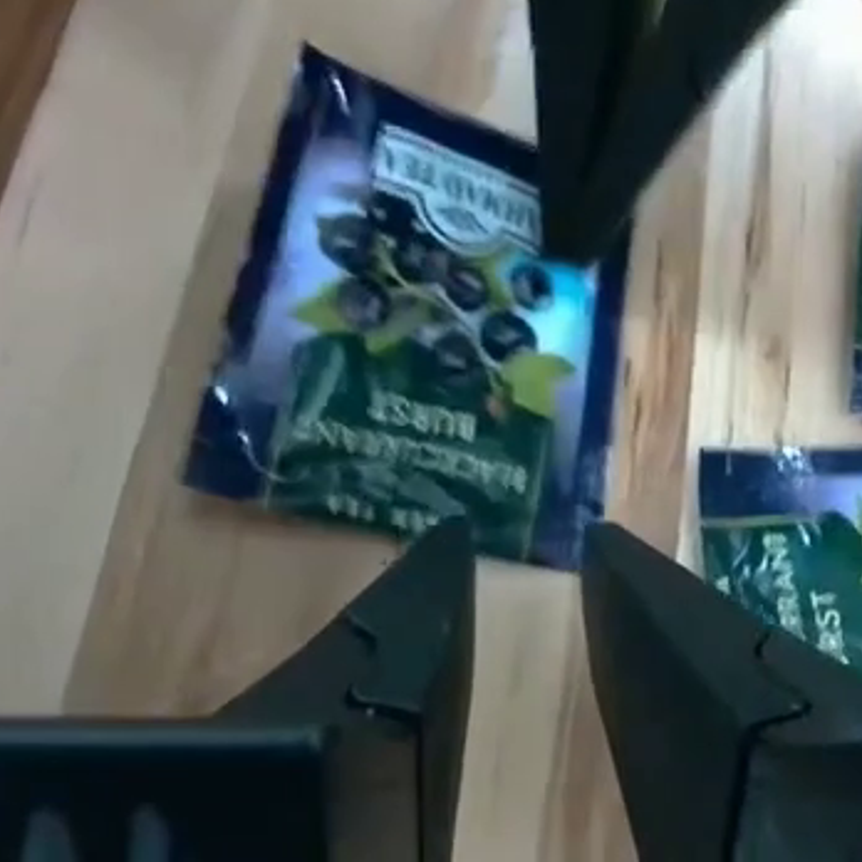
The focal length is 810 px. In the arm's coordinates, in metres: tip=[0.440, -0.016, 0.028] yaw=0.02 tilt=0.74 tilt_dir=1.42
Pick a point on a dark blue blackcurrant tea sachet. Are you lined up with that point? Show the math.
Dark blue blackcurrant tea sachet: pixel (407, 400)
Where the gripper would land if it went straight down: (518, 586)
Offset right in the image ≈ -0.019 m
Offset up in the image ≈ 0.028 m
Image right, in the arm's axes = (cos(yaw), sin(yaw)) = (cos(0.02), sin(0.02)) = (1.000, 0.020)
Image up, in the arm's axes = (-sin(yaw), cos(yaw)) = (-0.020, 1.000)
Move = offset right · image right + offset up · image up = -0.019 · (1.000, 0.020) + 0.028 · (-0.020, 1.000) = (-0.020, 0.028) m
Goal = tip + move = (0.440, -0.016) + (-0.020, 0.028) = (0.420, 0.012) m
Length of the move = √((-0.020)² + 0.028²) = 0.034 m
Lined up (within 0.02 m)? 0.034 ≥ 0.02, so no
